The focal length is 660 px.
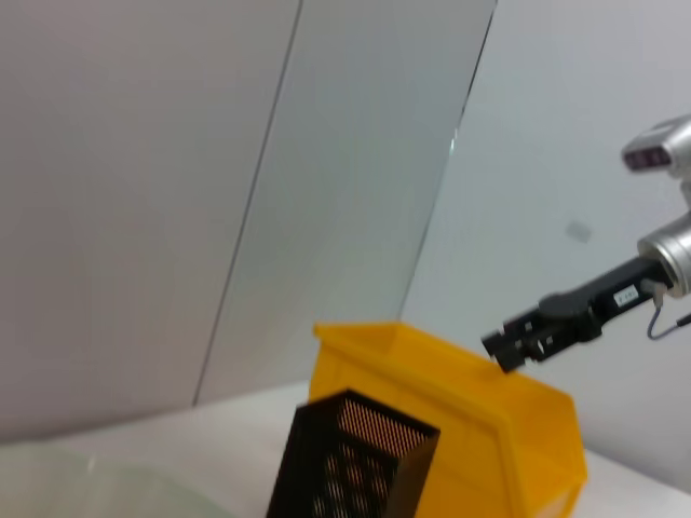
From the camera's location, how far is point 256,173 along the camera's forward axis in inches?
23.54

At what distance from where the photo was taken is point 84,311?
49.1cm

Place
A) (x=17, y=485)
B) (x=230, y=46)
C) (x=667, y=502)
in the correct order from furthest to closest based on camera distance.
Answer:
1. (x=667, y=502)
2. (x=230, y=46)
3. (x=17, y=485)

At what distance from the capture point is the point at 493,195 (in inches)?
35.72

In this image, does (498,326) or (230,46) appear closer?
(230,46)

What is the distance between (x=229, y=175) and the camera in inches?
22.46

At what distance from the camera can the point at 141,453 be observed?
512 mm

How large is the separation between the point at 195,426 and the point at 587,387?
1.711 feet

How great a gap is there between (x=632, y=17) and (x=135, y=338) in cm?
71.3

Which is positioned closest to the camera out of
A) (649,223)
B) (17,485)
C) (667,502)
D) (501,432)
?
(17,485)

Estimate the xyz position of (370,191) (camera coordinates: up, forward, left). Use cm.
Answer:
(8.4, 78.0, -3.9)

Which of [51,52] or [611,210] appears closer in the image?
[51,52]

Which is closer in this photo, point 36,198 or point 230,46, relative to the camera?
point 36,198

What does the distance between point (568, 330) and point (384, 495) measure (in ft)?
0.810

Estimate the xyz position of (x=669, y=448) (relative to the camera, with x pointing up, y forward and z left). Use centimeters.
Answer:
(-22.8, 81.2, -40.5)

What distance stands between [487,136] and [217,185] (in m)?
0.479

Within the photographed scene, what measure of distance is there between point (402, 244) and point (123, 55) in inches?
20.21

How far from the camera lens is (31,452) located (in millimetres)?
366

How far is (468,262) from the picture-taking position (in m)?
0.923

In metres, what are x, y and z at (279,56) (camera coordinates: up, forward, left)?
(0.180, 0.578, 0.052)

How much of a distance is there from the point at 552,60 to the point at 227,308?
55.7cm

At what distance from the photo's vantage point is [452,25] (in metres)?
0.827

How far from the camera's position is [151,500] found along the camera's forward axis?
14.74 inches
